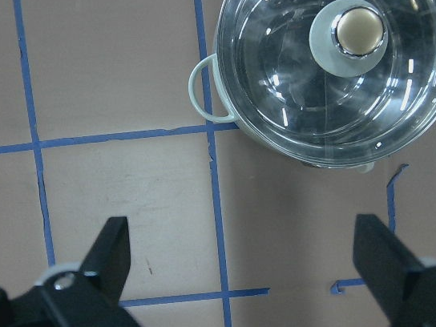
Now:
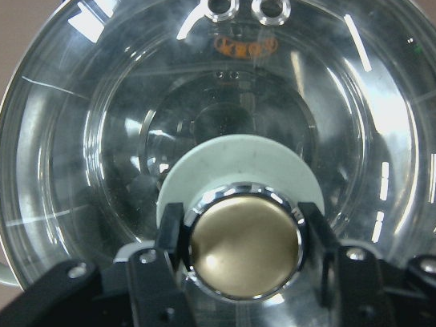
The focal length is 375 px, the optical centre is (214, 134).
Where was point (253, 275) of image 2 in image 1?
[366, 39]
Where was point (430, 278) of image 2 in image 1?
on the gripper
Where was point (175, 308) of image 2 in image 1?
on the gripper
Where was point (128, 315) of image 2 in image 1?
on the gripper
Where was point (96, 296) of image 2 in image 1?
on the gripper
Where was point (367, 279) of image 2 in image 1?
on the gripper
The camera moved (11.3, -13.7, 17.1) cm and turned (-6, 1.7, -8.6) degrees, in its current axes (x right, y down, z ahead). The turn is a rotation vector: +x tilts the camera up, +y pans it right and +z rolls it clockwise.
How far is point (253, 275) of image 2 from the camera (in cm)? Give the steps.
Same point in image 1: (366, 39)
Lens distortion: small
Without the rotation = (366, 39) rotated by (6, -1.7, 8.6) degrees = (373, 21)
Parallax in y = 21 − 275 = -254 px
Pixels from centre = 21 − 134 = -113 px
Depth = (focal length × move down − pixels from centre × move ahead) / parallax = (375 × (-13.7) − (-113) × 17.1) / (-254) = (-5137.5 − (-1932.3)) / (-254) = -3205.2 / (-254) = 12.6 cm
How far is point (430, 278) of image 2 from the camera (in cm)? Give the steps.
Same point in image 1: it moves with the camera, so can't triangulate
Depth by eye ≈ 10.0 cm
